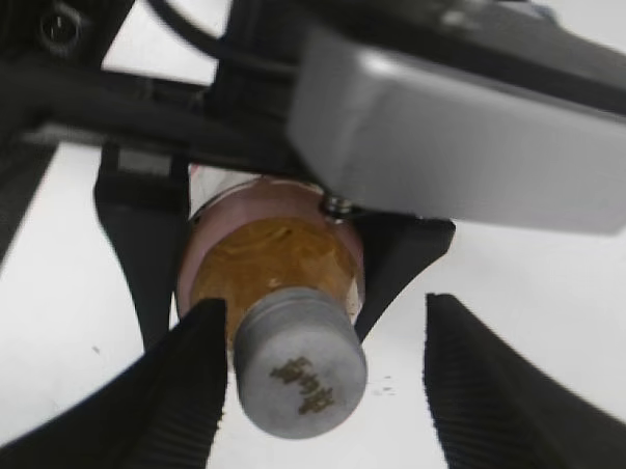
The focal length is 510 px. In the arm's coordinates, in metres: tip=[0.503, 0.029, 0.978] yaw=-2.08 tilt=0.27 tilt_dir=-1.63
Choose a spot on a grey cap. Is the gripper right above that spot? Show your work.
Grey cap: pixel (302, 363)
Where the gripper would land: (329, 336)
Error right in the image ≈ -0.009 m
Error up in the image ≈ 0.002 m
Image right, in the arm's axes = (cos(yaw), sin(yaw)) = (cos(-2.08), sin(-2.08)) = (-0.487, -0.873)
Image up, in the arm's axes = (-sin(yaw), cos(yaw)) = (0.873, -0.487)
Move = error right × image right + error up × image up = -0.009 × (-0.487, -0.873) + 0.002 × (0.873, -0.487) = (0.006, 0.007) m
Goal = tip + move = (0.503, 0.029) + (0.006, 0.007) = (0.509, 0.036) m
Distance to move = √(0.006² + 0.007²) = 0.009 m
Lined up (within 0.02 m)? 0.009 < 0.02, so yes
